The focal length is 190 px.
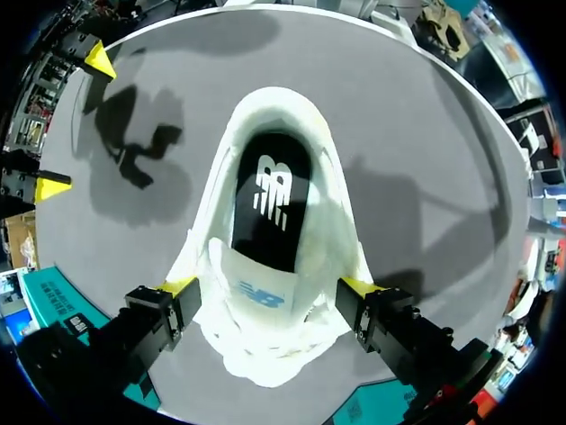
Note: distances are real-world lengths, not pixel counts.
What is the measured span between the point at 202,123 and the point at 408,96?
0.929ft

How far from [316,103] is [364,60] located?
0.400ft

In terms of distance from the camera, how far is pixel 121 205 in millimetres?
197

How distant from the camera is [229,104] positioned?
193 millimetres

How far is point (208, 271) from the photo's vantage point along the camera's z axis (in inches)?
4.37

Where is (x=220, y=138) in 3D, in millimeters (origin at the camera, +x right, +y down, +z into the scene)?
(-69, -83, 195)

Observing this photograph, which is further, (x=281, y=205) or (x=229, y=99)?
(x=229, y=99)

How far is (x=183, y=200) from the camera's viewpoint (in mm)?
197

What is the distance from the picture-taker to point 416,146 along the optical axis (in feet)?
0.637

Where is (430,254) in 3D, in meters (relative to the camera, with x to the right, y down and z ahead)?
(0.203, 0.057, 0.199)

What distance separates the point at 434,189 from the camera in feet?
0.642

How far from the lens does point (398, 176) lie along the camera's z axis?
0.196 metres

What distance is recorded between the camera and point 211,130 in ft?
0.637

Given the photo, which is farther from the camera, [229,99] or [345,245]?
[229,99]

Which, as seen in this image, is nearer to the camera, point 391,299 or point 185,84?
point 391,299

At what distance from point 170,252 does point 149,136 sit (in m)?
0.156

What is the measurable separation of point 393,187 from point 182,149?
25.3cm

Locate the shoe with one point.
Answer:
(275,131)
